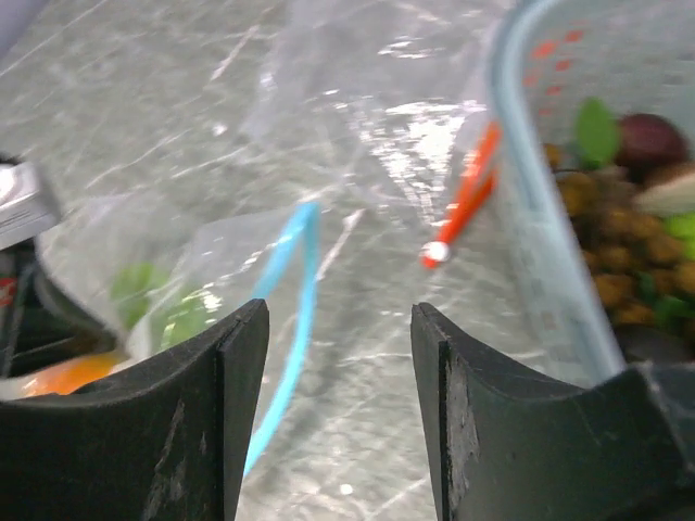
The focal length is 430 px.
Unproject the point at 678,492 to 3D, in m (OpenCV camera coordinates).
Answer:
(0.026, 0.019, 0.034)

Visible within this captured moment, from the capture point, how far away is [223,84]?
46.0 cm

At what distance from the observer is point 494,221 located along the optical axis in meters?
0.375

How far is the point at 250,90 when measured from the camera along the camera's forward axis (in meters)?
0.453

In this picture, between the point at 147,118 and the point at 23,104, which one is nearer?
the point at 147,118

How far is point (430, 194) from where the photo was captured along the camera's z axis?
39.1 centimetres

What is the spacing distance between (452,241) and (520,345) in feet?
0.340

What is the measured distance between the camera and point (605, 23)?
24.8 centimetres

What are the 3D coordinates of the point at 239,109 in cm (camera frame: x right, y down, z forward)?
(-12.3, -15.7, 44.9)

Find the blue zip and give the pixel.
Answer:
(307,291)

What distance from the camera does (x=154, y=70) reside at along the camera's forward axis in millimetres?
481

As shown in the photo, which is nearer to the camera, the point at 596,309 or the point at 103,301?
the point at 596,309

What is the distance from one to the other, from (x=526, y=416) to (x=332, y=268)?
1.109ft

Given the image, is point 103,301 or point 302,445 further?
point 103,301

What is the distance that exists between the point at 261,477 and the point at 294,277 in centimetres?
17.1

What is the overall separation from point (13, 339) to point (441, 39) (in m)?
0.443

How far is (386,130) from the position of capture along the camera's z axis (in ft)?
1.362

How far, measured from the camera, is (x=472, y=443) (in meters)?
0.077
